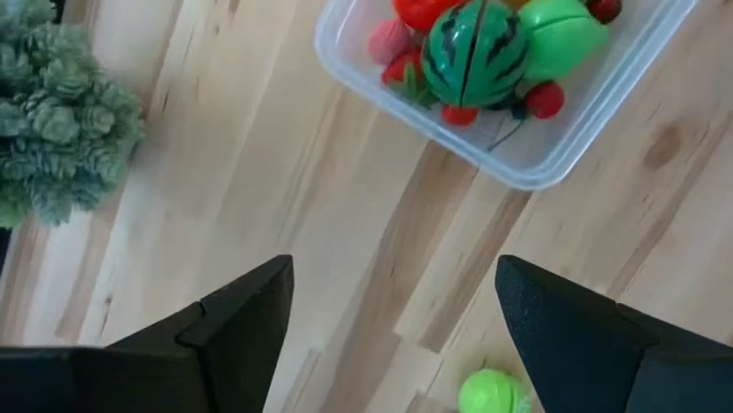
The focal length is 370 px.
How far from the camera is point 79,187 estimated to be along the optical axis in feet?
0.818

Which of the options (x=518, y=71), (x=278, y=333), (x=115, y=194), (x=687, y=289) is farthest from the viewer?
(x=115, y=194)

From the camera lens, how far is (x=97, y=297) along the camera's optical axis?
13.92 inches

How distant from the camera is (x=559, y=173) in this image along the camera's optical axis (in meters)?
0.269

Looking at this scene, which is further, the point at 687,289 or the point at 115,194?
the point at 115,194

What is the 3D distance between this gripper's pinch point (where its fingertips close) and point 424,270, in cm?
20.2

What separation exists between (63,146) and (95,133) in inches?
0.71

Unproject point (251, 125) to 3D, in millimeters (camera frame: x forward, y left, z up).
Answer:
(303, 97, 69)

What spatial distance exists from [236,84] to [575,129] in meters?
0.263

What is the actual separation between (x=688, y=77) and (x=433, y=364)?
0.946 feet

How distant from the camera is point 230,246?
326 millimetres

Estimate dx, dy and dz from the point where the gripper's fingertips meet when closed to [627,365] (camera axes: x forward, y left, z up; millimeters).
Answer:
(-48, -33, -7)

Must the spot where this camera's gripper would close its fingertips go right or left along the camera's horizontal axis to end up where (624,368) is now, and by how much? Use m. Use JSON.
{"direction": "right", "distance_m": 0.033}

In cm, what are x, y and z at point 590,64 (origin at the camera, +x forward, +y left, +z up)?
(26.2, -15.7, 10.3)

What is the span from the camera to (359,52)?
28.2 centimetres

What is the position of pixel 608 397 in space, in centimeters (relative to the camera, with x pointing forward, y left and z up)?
(6.5, -4.3, -3.3)

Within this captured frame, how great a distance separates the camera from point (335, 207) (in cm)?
30.7

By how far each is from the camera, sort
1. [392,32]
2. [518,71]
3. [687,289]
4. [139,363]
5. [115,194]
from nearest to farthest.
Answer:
[139,363], [518,71], [392,32], [687,289], [115,194]

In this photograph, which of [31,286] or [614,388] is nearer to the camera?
[614,388]

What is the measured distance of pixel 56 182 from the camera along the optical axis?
232mm

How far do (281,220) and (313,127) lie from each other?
0.271ft

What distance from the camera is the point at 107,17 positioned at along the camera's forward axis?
0.991 ft

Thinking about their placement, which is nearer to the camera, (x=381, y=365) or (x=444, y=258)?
(x=444, y=258)

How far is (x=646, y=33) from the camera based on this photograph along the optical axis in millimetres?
254

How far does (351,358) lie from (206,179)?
0.201 meters

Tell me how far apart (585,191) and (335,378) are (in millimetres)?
262

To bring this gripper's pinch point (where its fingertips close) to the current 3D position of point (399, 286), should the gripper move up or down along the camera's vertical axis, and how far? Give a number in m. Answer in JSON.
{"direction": "down", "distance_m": 0.045}
